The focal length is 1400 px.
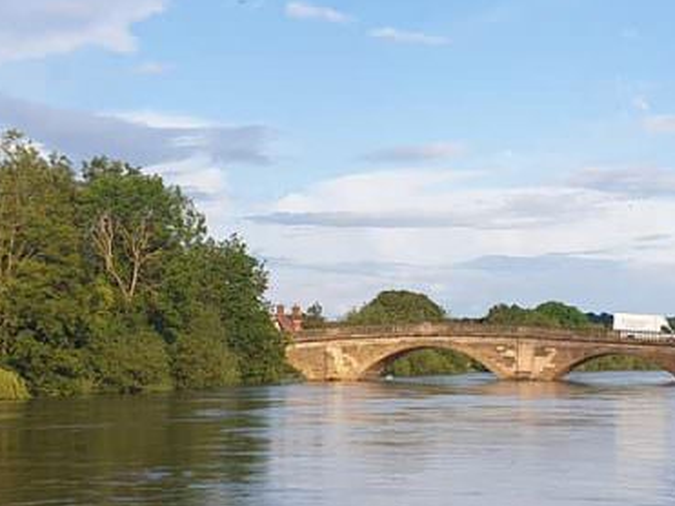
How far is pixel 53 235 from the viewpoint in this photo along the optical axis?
73.9 metres

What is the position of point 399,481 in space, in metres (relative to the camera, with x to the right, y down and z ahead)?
(1.10, 4.07, 24.96)

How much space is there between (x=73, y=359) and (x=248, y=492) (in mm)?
53416

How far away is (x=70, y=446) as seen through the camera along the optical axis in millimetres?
34143

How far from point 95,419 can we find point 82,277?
29928 millimetres

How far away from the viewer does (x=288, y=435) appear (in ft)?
128

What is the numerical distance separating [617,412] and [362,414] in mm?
10158

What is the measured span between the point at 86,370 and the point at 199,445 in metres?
42.9

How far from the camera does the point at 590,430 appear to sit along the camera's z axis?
139ft

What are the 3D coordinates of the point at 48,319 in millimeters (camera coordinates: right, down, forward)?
(-15070, 3455, 72535)

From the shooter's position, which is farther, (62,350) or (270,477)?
(62,350)

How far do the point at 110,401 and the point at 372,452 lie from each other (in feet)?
120

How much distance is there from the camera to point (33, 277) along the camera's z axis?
73154 millimetres

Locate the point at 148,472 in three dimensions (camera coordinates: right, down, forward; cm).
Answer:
(-362, 419, 2658)

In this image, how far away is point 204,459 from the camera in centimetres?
2985

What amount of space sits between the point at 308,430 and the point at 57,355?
34809mm

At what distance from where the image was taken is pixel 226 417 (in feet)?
165

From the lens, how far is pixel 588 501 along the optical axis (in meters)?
21.5

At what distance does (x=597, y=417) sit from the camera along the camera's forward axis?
167 ft
